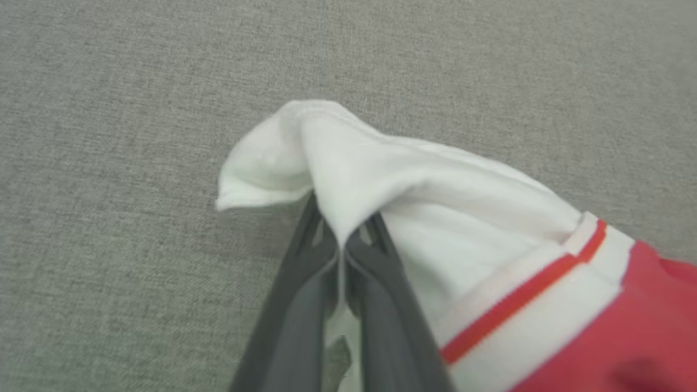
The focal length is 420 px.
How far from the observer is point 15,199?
12.4 cm

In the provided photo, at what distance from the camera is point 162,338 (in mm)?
117

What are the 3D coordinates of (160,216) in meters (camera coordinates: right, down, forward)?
(-0.061, 0.007, 0.132)

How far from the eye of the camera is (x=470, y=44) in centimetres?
21.1

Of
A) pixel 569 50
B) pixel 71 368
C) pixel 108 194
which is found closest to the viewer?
pixel 71 368

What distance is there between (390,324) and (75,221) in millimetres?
109

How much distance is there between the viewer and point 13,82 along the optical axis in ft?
0.476

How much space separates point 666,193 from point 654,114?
0.052 m

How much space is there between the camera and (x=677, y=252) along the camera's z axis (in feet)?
0.551

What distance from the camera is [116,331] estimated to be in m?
0.115

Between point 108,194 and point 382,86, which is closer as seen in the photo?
point 108,194

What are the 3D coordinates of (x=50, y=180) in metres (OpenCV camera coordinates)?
(-0.098, -0.005, 0.130)

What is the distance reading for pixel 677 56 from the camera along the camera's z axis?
0.253 meters

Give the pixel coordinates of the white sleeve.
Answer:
[420, 195]

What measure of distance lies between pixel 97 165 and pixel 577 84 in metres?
0.221

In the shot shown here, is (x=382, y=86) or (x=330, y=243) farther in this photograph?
(x=382, y=86)

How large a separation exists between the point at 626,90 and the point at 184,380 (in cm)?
24.1

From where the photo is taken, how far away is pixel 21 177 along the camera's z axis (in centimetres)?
12.8
